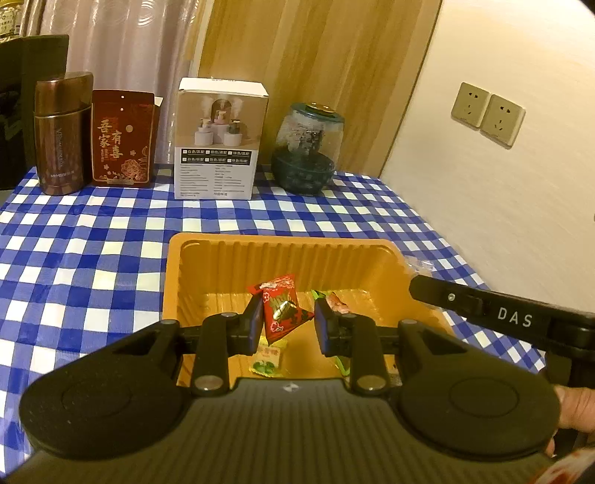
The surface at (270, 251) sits 29.6 cm from the camera.
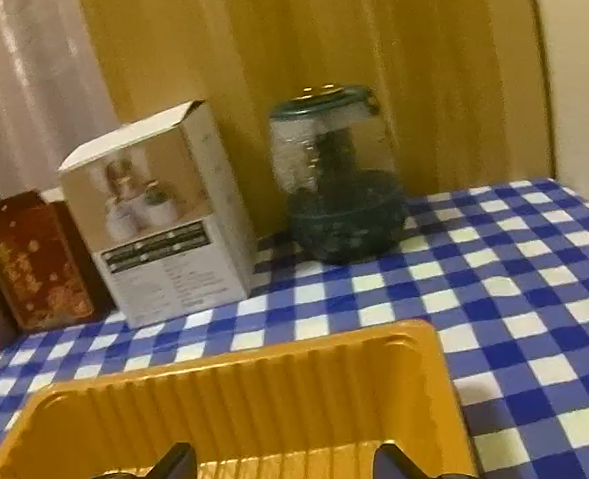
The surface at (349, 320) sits 41.5 cm from the camera.
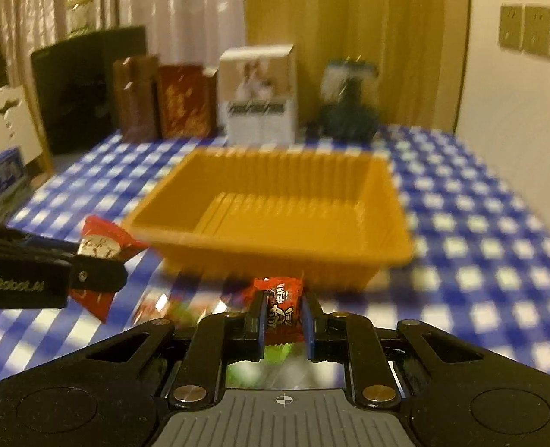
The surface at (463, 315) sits 26.1 cm from the camera.
